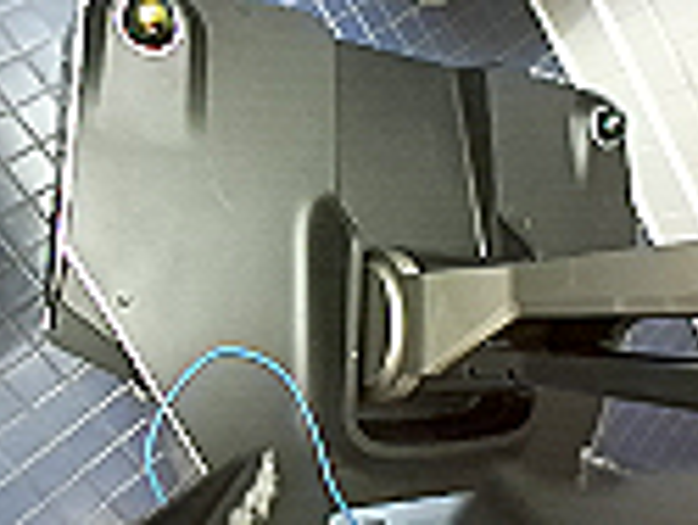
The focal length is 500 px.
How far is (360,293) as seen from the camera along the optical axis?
407mm

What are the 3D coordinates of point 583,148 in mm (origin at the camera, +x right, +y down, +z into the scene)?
(282, -138, 617)

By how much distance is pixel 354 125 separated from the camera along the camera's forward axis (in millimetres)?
530

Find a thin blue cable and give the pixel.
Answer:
(231, 349)

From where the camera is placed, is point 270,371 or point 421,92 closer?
point 270,371

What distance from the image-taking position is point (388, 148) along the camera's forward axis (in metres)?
0.541

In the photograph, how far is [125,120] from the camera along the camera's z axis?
39.4cm

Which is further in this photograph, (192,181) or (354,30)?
(354,30)

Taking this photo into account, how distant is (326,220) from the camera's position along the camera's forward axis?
43.5 centimetres

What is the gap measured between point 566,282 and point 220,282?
10.08 inches

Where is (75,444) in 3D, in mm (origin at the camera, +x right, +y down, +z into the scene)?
(-339, 225, 598)

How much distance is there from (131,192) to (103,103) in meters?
0.075

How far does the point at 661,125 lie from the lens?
2.782ft

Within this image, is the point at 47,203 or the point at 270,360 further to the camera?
the point at 47,203

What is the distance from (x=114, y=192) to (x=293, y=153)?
15.5 centimetres

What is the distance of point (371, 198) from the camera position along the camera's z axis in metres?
0.516

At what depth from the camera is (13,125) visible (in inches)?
23.80

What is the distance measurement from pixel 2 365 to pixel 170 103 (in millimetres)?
401
